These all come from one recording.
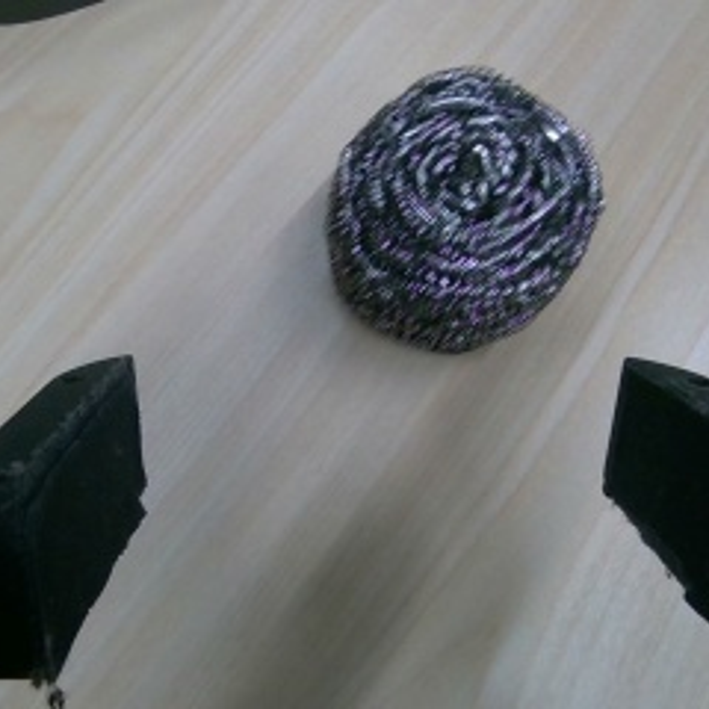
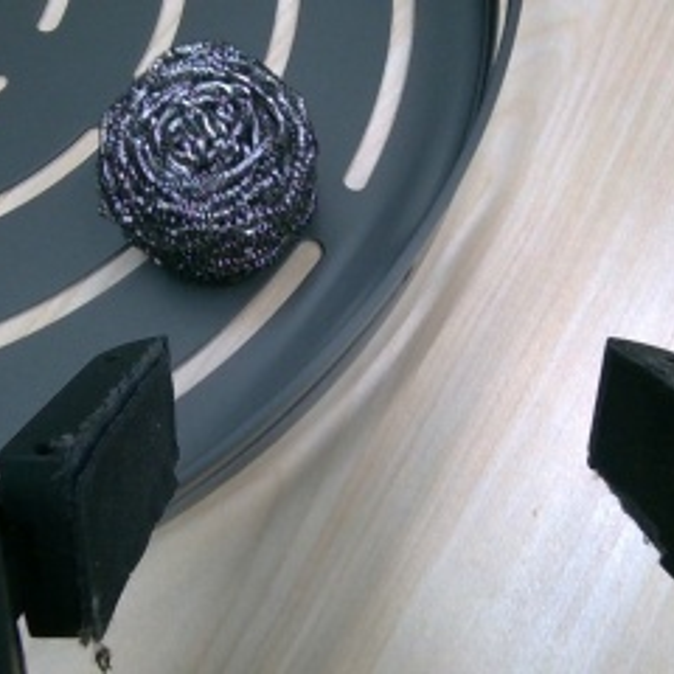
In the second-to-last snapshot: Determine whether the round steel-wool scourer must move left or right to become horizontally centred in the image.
Left.
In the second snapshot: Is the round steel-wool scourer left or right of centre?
Left.
